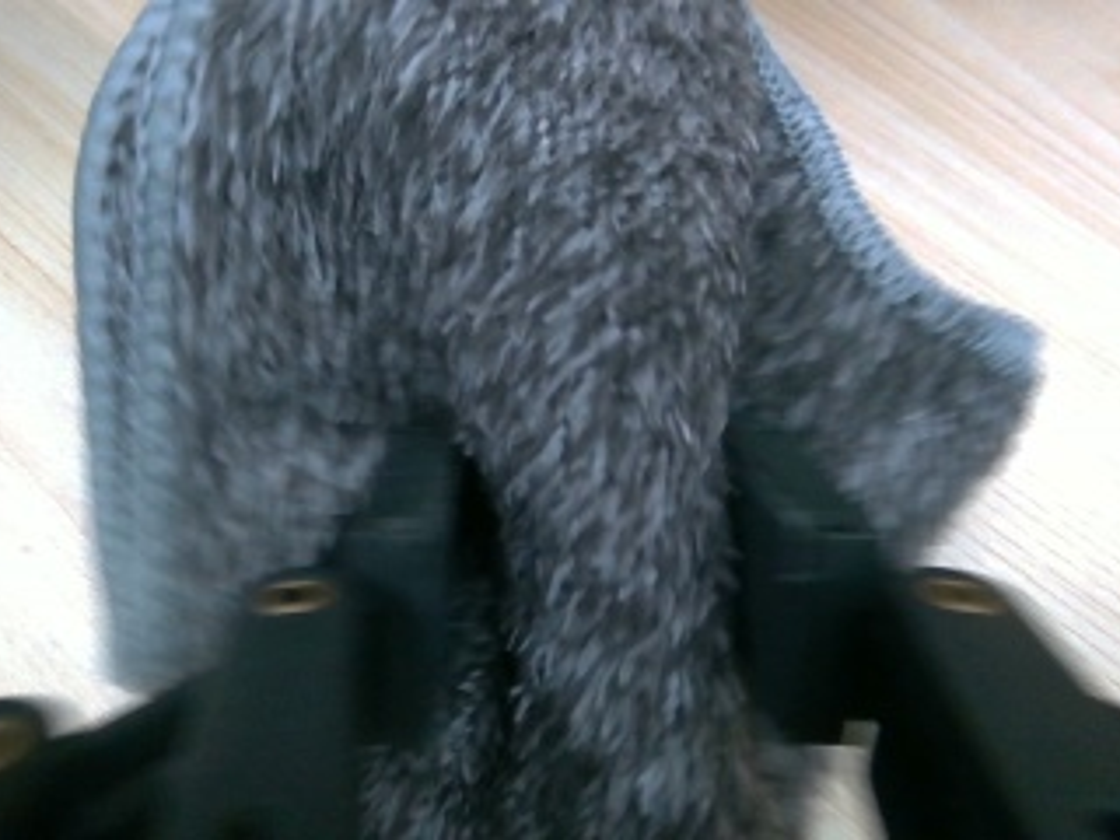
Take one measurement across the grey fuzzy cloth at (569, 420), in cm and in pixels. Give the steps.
Real span ~ 12.1 cm
Edges: (89, 420), (1020, 420)
Apparent span = 1020 - 89 = 931 px
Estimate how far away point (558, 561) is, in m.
0.077
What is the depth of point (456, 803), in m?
0.084
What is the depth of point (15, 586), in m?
0.128
